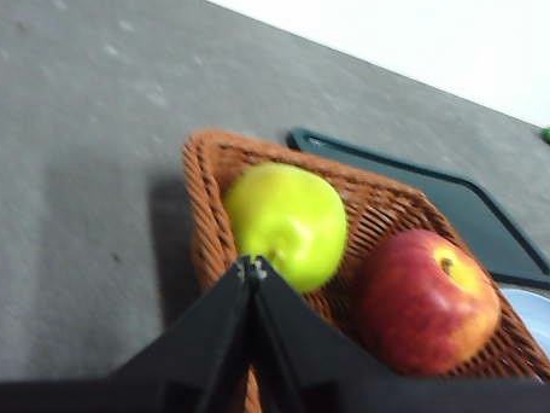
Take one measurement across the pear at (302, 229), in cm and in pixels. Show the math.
Actual span ≈ 7.0 cm
Edges: (232, 185), (343, 255)
Apparent span = √((343 − 232)² + (255 − 185)²) = 131 px
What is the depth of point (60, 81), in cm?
41.7
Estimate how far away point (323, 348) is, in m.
0.09
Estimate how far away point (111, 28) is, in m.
0.54
